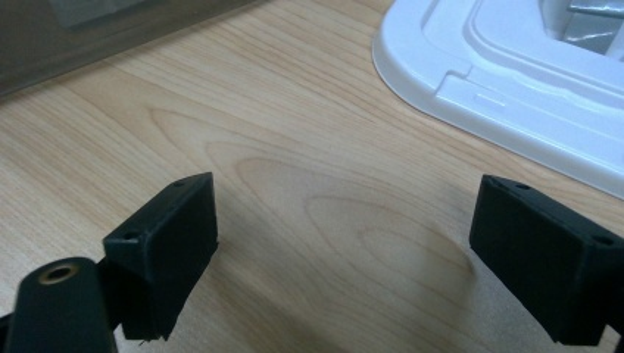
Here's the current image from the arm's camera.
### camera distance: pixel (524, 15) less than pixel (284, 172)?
no

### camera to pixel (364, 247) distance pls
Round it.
approximately 10 cm

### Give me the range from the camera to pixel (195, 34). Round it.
approximately 16 cm

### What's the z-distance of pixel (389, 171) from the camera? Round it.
approximately 12 cm

